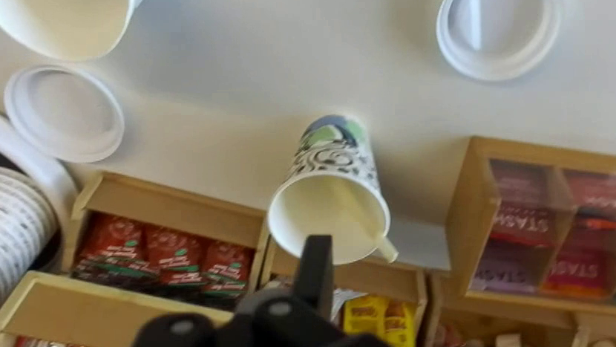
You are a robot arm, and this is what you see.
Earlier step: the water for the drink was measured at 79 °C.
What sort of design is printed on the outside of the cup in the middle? Black and white swirls with some green and blue
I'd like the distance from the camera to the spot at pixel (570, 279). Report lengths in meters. 0.453 metres
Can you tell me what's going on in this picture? A gripper is near a tipped paper cup with a pale stick in it, on a white surface with lids and wooden boxes of packets.
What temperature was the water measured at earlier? 79 °C
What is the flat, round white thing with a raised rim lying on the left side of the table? It is a lid for a disposable cup.
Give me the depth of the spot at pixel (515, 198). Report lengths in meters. 0.405 metres
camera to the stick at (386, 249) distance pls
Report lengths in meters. 0.389 metres
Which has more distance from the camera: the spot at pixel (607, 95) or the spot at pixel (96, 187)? The spot at pixel (96, 187)
